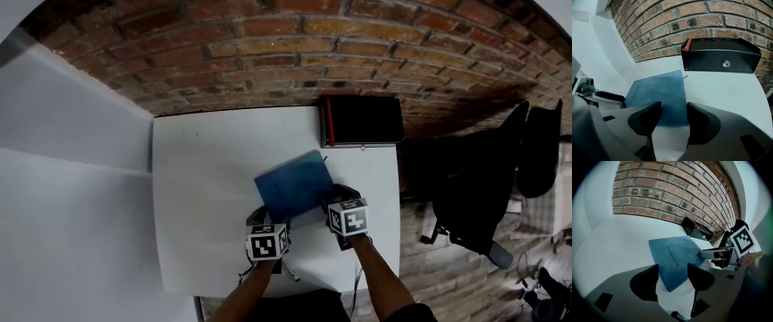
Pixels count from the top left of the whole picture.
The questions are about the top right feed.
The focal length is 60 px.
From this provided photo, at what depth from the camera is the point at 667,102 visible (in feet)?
0.381

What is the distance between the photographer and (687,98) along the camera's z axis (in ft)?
0.380

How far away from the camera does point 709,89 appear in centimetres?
11.6

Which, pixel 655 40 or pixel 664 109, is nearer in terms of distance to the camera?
pixel 664 109

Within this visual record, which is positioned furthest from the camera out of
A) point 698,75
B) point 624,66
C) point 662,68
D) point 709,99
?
point 624,66

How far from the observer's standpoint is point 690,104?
89mm

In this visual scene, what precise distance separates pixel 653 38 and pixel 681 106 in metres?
0.358

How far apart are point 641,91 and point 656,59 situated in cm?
27.6

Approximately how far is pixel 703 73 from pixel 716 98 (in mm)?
81

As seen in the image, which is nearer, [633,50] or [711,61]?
[711,61]

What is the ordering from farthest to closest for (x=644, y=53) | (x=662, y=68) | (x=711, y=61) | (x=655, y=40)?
(x=644, y=53), (x=655, y=40), (x=662, y=68), (x=711, y=61)

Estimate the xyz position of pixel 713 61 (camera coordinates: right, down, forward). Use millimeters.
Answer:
(110, -47, 122)

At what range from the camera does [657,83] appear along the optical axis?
0.150 m

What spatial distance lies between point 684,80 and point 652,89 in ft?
0.306

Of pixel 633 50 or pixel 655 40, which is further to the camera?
pixel 633 50

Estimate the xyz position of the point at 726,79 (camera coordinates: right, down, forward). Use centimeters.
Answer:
(14.2, 0.0, 11.2)

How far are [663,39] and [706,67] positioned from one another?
0.260m

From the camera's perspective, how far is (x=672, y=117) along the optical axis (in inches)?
3.97

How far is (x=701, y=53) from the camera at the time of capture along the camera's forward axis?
12.0cm

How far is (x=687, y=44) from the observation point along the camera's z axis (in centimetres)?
13.6

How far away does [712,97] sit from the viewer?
0.101 m

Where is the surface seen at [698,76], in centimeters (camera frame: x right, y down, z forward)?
(7.6, -1.0, 15.1)

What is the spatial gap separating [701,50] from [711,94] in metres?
0.109
